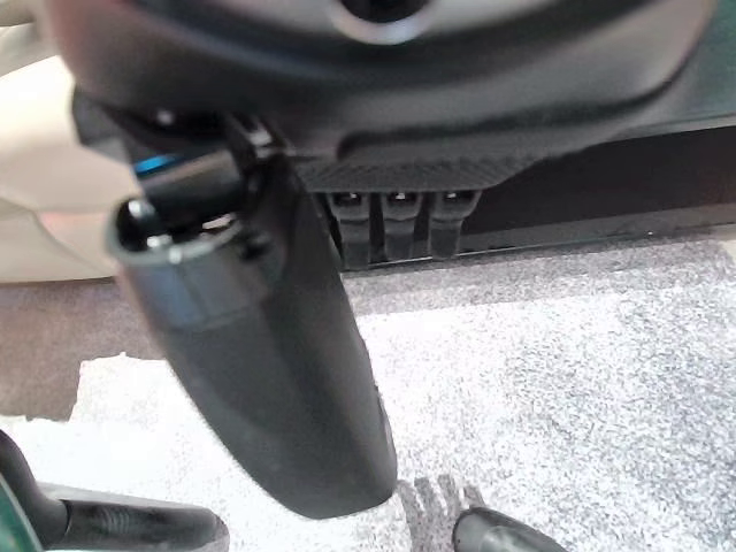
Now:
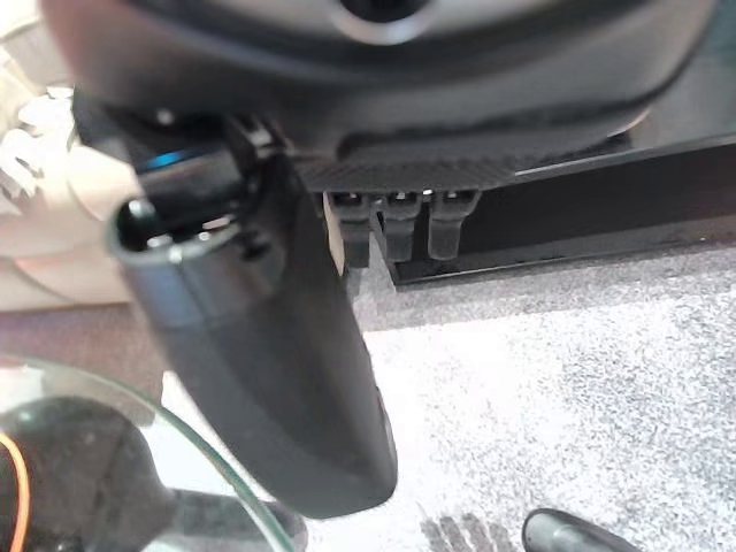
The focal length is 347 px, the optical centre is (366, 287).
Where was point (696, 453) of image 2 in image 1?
[630, 451]
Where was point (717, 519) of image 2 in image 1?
[647, 519]
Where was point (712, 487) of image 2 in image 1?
[644, 486]
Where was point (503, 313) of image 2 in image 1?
[450, 303]
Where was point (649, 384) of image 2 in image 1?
[588, 380]
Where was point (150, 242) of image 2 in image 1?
on the gripper
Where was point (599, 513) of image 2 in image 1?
[531, 513]
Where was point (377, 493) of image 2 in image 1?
on the gripper
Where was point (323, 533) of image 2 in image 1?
[246, 537]
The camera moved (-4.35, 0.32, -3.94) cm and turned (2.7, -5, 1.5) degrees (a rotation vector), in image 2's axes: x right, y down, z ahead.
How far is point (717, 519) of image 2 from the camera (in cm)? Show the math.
In image 1: (647, 519)
Lens distortion: too large to triangulate
Depth ≈ 35.5 cm
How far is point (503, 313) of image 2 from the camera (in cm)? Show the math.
In image 1: (450, 303)
Lens distortion: small
With the camera's turn undone = (450, 303) rotated by (-2.7, 5, -1.5) degrees = (484, 317)
Shift in x = 484 − 503 = -19 px
Pixels from centre = 484 − 366 = 118 px
Depth = (focal length × move right − pixels from centre × move ahead) / shift = (347 × (-4.35) − 118 × (-3.94)) / (-19) = (-1509.45 − (-464.92)) / (-19) = -1044.53 / (-19) = 55.0 cm
